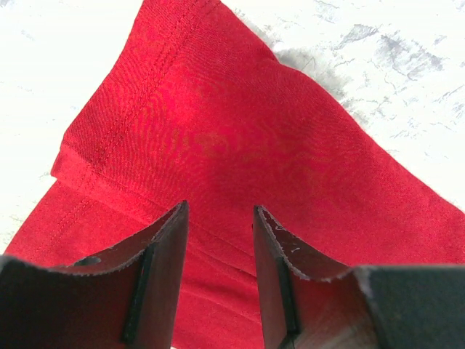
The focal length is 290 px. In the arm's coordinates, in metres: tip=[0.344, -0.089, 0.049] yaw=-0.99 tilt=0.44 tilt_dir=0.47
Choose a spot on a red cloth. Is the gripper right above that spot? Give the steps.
Red cloth: at (197, 118)
Where the gripper would land: (219, 181)
Error right in the picture ≈ -0.013 m
Error up in the picture ≈ 0.041 m
Picture right, in the arm's axes = (cos(yaw), sin(yaw)) = (cos(-0.99), sin(-0.99)) = (0.549, -0.836)
Picture up, in the arm's axes = (-sin(yaw), cos(yaw)) = (0.836, 0.549)
Move = error right · picture right + error up · picture up = -0.013 · (0.549, -0.836) + 0.041 · (0.836, 0.549) = (0.027, 0.033) m
Goal = tip + move = (0.344, -0.089) + (0.027, 0.033) = (0.371, -0.056) m
Length of the move = √(0.027² + 0.033²) = 0.043 m
Lined up (within 0.02 m)? 0.043 ≥ 0.02, so no
